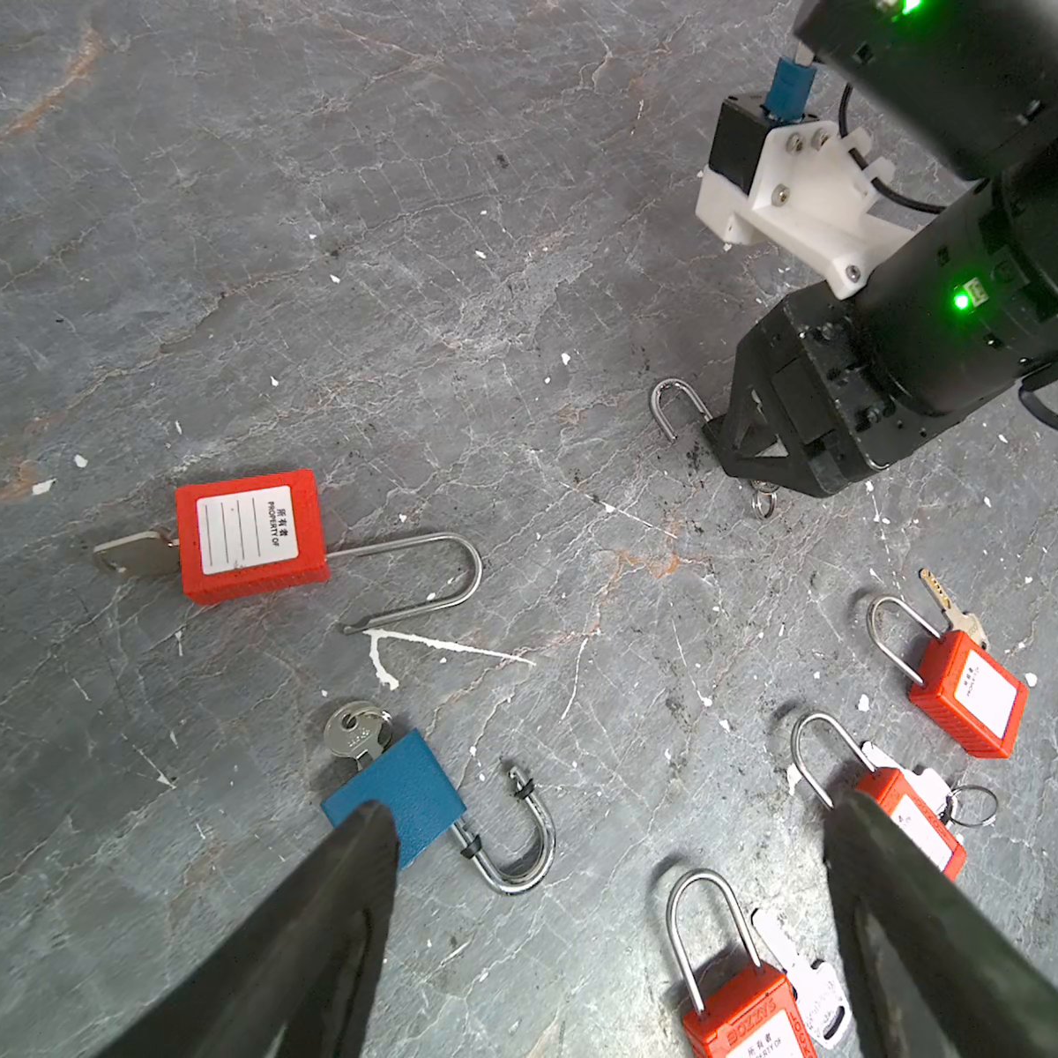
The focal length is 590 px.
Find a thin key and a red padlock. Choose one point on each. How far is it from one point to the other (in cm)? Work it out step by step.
Thin key: pixel (964, 622), depth ≈ 32.3 cm
Red padlock: pixel (748, 1023), depth ≈ 21.1 cm
Difference across the image ≈ 18.2 cm
Depth difference = 32.3 - 21.1 = 11.2 cm
Total distance = √(difference across the image² + depth difference²) = √(18.2² + 11.2²) = 21.4 cm
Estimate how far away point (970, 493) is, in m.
0.36
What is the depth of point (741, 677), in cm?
27.6
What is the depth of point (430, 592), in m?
0.25
